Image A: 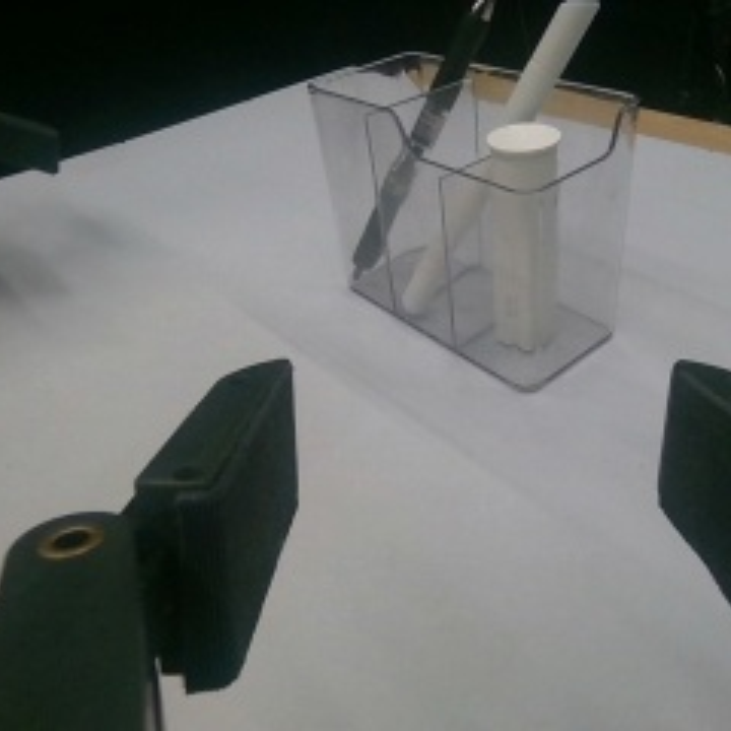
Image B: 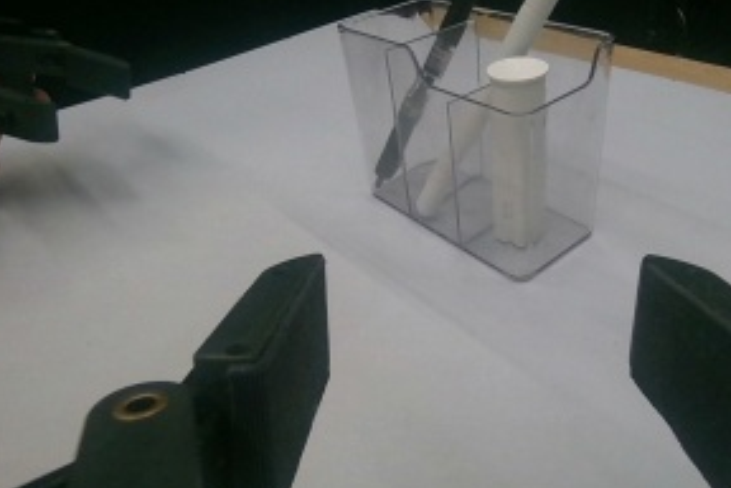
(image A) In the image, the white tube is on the right.
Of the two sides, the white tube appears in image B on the right.
